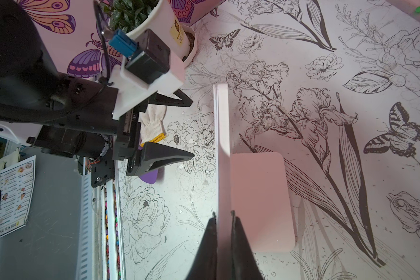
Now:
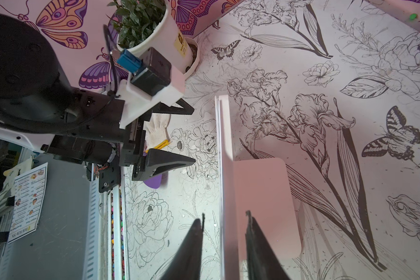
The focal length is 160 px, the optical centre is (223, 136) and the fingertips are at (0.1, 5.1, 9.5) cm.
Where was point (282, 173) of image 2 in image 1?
[280, 168]
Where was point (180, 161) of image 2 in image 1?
[178, 156]
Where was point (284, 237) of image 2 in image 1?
[277, 233]
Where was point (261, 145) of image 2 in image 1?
[261, 140]
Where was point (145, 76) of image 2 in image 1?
[141, 61]
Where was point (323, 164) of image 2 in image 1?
[324, 160]
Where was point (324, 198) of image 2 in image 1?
[324, 194]
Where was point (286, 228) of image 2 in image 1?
[280, 225]
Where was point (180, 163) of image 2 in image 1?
[178, 158]
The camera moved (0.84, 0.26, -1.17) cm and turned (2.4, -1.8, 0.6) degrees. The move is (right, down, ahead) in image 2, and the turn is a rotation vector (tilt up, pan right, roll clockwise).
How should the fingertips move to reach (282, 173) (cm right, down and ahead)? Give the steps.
In image 1: (280, 168)
Lens distortion: small
Corrected for the turn = (280, 168) rotated by (-2.4, 1.8, -0.6) degrees = (287, 175)
Shift in x = 287 − 282 = 5 px, too small to triangulate
Estimated depth ≈ 28.7 cm
Right of the camera ≈ 10.7 cm
Down from the camera ≈ 6.1 cm
From the fingertips = (right, down, depth) − fingertips = (10.7, 6.1, 28.7) − (0.1, 5.1, 9.5) = (10.6, 1.0, 19.2) cm
Between the fingers? no
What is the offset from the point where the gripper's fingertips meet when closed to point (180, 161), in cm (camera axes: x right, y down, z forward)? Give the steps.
In image 1: (178, 156)
Lens distortion: small
Corrected for the turn = (178, 156) rotated by (-2.4, 1.8, -0.6) degrees = (183, 163)
Shift in x = 183 − 180 = 3 px, too small to triangulate
Estimated depth ≈ 22.9 cm
Right of the camera ≈ -6.0 cm
Down from the camera ≈ 3.4 cm
From the fingertips = (right, down, depth) − fingertips = (-6.0, 3.4, 22.9) − (0.1, 5.1, 9.5) = (-6.1, -1.7, 13.4) cm
Between the fingers? no
